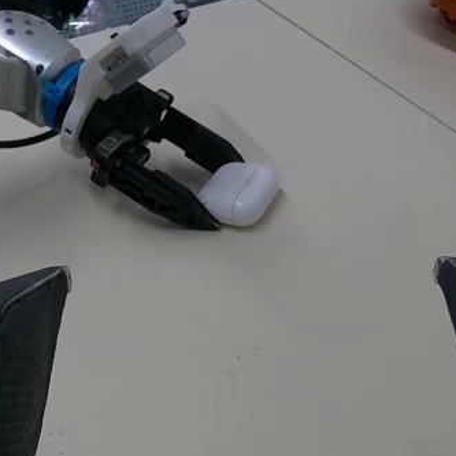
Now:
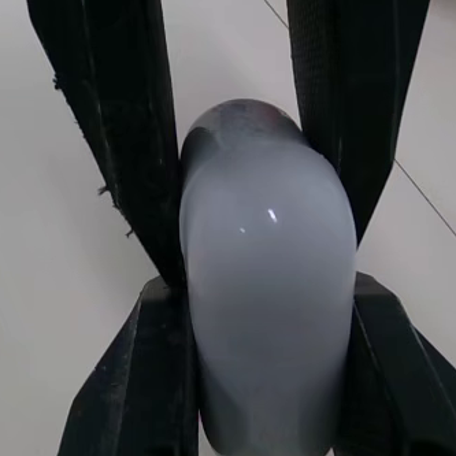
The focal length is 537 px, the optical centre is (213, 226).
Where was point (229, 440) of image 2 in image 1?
on the gripper
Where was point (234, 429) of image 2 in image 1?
on the gripper
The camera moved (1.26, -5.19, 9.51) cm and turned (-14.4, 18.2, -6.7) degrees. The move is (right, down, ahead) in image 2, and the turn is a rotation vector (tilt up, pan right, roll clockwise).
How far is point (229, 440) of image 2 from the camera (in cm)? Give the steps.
Match in image 1: it moves with the camera, so can't triangulate
Estimated depth ≈ 7.2 cm
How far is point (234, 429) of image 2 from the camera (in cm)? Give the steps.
Match in image 1: it moves with the camera, so can't triangulate
Estimated depth ≈ 7.1 cm
